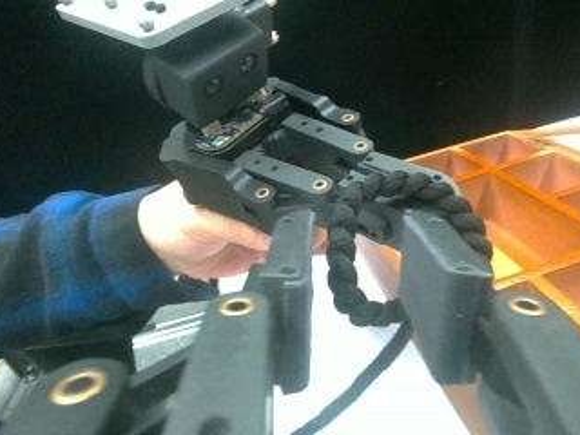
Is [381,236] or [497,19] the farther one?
[497,19]

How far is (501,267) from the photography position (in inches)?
11.41

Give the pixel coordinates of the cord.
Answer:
(343,263)

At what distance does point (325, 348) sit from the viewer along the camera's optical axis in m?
0.266

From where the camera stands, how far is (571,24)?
1.139 metres

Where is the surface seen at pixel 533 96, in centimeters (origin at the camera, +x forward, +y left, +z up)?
(122.8, -79.5, 39.3)

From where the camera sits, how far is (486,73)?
3.811ft

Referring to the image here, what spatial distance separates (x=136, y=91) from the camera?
3.255ft

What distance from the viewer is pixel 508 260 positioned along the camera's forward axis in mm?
295

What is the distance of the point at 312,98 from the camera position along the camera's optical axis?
18.6 centimetres

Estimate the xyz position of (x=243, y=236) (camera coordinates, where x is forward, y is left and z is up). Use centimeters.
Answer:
(18.3, 2.1, -0.9)

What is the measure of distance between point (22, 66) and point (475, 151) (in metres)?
1.002

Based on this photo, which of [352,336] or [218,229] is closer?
[218,229]

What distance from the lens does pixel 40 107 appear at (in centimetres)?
97.8

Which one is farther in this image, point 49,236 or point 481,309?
point 49,236

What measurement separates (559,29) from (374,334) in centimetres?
133.1

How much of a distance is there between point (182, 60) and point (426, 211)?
0.106 metres

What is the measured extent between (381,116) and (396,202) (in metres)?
1.101
